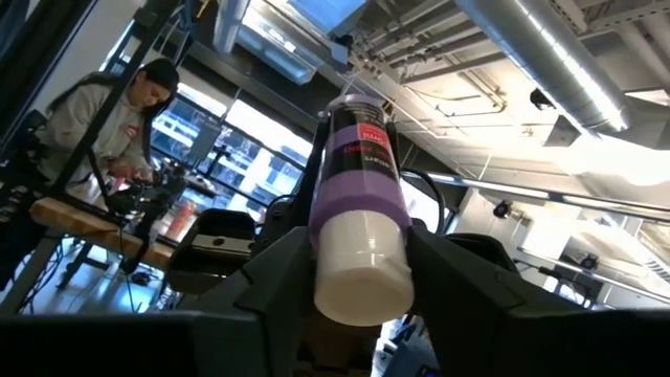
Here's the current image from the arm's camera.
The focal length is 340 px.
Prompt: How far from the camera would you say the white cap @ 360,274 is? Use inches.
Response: 3.4 in, roughly.

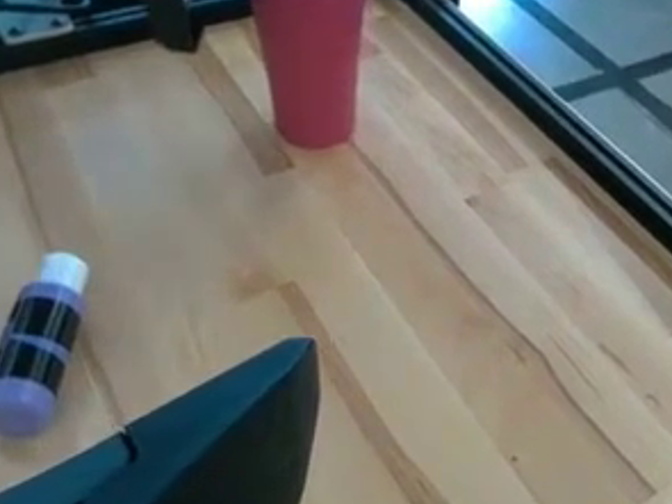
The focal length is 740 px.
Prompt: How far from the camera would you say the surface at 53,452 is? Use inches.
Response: 15.8 in, roughly.

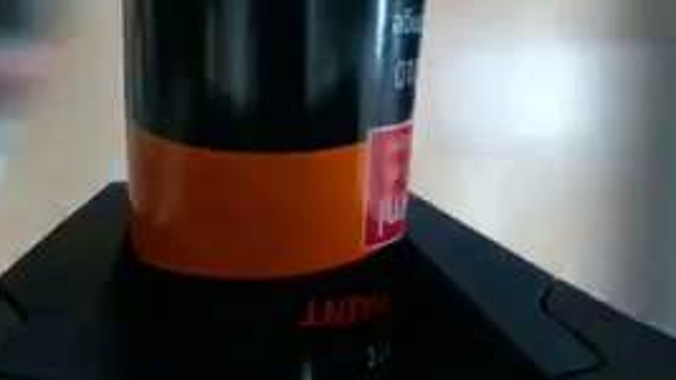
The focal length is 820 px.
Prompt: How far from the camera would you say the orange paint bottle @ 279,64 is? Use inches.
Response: 3.0 in, roughly.

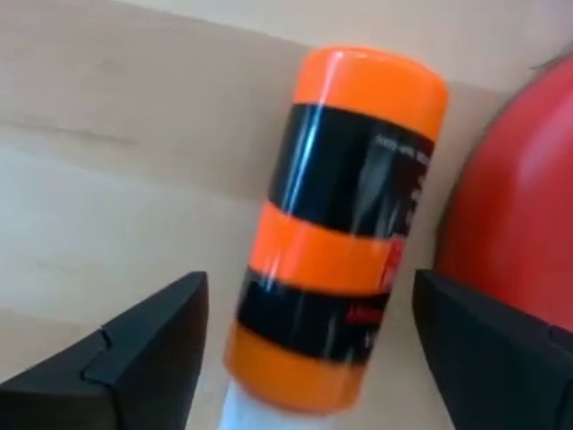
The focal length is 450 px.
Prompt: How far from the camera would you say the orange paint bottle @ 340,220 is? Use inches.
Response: 3.5 in, roughly.

